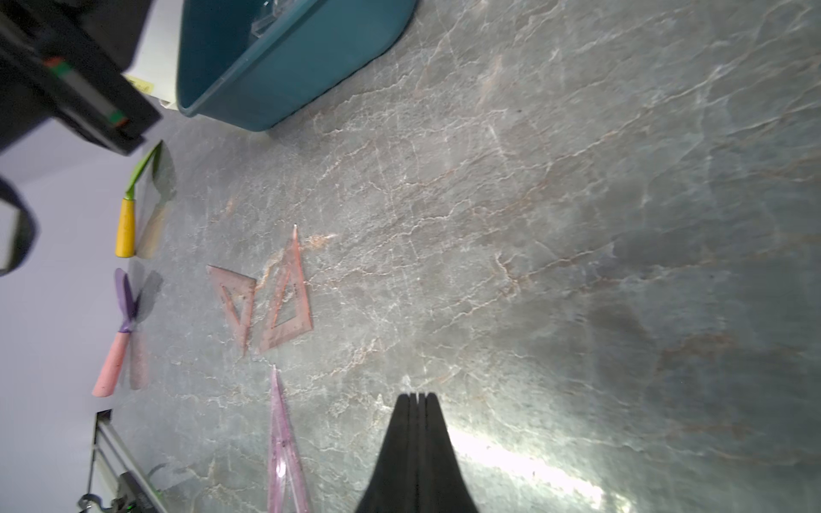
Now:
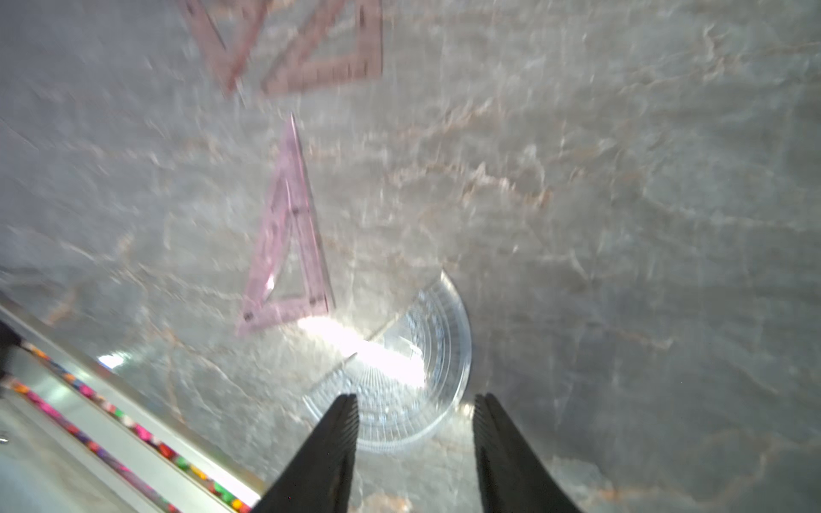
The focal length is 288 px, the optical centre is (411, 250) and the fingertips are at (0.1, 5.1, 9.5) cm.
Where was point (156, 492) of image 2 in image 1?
out of view
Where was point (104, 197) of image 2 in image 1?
[201, 432]
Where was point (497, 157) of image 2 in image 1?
[387, 388]
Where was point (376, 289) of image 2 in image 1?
[338, 509]
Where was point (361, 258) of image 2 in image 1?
[325, 481]
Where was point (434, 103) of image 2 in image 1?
[343, 346]
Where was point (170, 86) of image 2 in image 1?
[220, 350]
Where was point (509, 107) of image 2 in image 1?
[386, 344]
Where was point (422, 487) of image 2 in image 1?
out of view
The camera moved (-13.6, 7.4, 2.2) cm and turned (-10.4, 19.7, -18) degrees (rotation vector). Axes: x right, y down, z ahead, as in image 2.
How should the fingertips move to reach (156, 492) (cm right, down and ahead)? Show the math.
Same point in image 1: out of view, so can't triangulate
Estimated depth ≈ 18.0 cm
Right of the camera ≈ -16.0 cm
Down from the camera ≈ 14.2 cm
From the fingertips = (right, down, depth) - fingertips = (-16.0, 14.2, 18.0) - (0.1, 5.1, 9.5) = (-16.1, 9.1, 8.5) cm
If I closed now, would that point be between the fingertips? no
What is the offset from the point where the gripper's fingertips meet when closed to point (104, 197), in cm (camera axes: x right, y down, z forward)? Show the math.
Same point in image 1: (201, 432)
Lens distortion: small
With the camera's turn undone = (201, 432) rotated by (10.4, -19.7, 18) degrees = (-41, 315)
Parallax in x = -41 - 104 = -145 px
Pixels from centre = -41 - 411 = -452 px
Depth = (focal length × move right - pixels from centre × move ahead) / parallax = (288 × (-13.6) - (-452) × 2.2) / (-145) = (-3916.8 - (-994.4)) / (-145) = -2922.4 / (-145) = 20.2 cm
Right of the camera ≈ -21.6 cm
Down from the camera ≈ -3.4 cm
From the fingertips = (right, down, depth) - fingertips = (-21.6, -3.4, 20.2) - (0.1, 5.1, 9.5) = (-21.7, -8.5, 10.7) cm
If I closed now, would that point be between the fingertips? no
